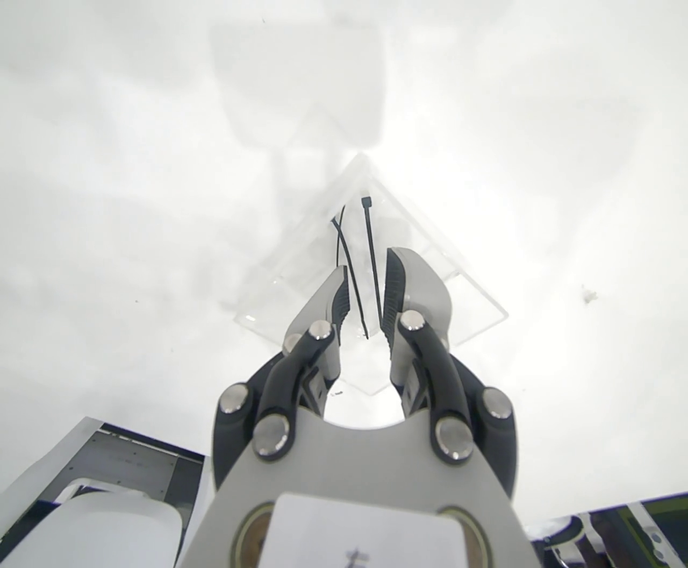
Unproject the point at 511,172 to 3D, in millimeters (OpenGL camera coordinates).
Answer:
(73, 47, -119)

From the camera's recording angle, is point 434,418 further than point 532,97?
No

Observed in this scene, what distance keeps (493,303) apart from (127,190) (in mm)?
221

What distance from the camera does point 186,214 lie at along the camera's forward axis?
0.419 ft

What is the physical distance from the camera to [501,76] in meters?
0.100

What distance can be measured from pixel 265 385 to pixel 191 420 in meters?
0.253

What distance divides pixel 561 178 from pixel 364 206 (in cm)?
10.1

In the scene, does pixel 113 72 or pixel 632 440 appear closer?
pixel 113 72

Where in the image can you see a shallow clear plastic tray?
[473,306]

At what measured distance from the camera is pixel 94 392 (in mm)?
213

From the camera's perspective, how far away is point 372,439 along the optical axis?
0.199 ft

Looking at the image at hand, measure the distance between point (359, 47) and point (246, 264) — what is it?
12.1 cm

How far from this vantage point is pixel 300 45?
0.094 m

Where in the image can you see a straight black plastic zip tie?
[370, 241]

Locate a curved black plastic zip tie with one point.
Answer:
(350, 265)

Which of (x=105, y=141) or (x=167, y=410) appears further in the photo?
(x=167, y=410)

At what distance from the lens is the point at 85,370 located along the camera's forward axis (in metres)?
0.195

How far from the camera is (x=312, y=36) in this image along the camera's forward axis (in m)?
0.092

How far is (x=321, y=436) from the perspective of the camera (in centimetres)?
6.1

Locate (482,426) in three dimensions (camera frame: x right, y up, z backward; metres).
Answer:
(0.031, -0.043, -0.064)
